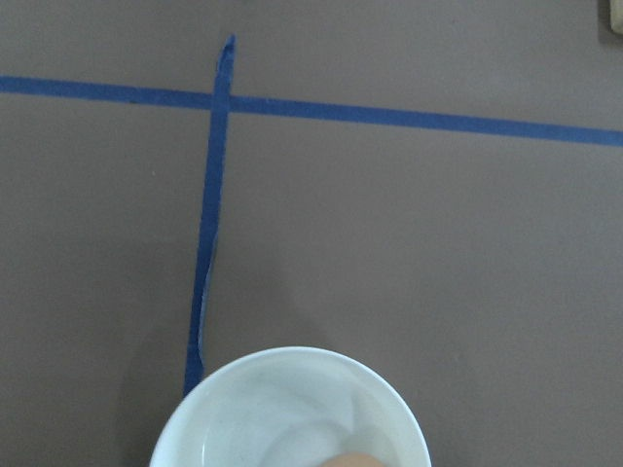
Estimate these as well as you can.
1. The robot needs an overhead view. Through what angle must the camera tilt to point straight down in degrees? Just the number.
9
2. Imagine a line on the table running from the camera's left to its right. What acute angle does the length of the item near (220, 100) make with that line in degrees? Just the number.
86
